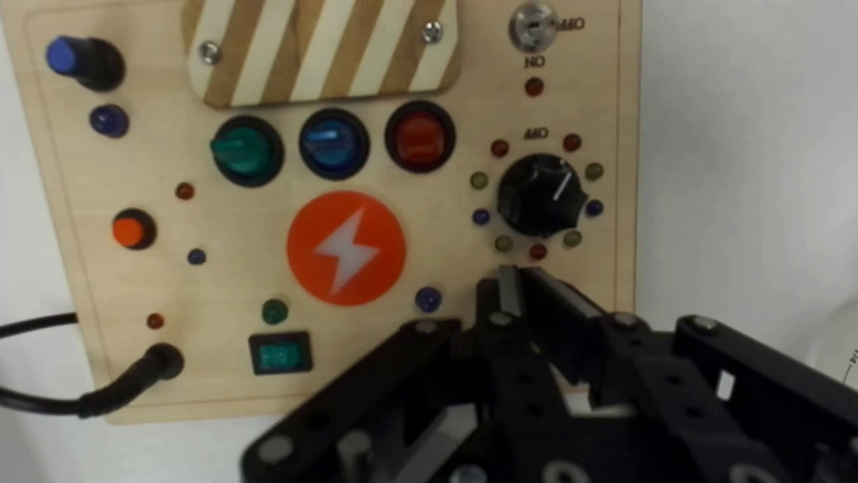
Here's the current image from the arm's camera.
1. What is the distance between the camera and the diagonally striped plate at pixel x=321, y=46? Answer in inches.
5.9 inches, roughly.
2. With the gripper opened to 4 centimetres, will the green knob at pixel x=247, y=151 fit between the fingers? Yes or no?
yes
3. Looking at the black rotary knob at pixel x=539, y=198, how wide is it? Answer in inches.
My estimate is 1.0 inches.
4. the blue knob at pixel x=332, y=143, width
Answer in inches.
About 0.9 inches.
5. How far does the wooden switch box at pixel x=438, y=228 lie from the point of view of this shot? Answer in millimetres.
I'd estimate 163 millimetres.
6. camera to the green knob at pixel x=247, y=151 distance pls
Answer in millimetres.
Around 154 millimetres.
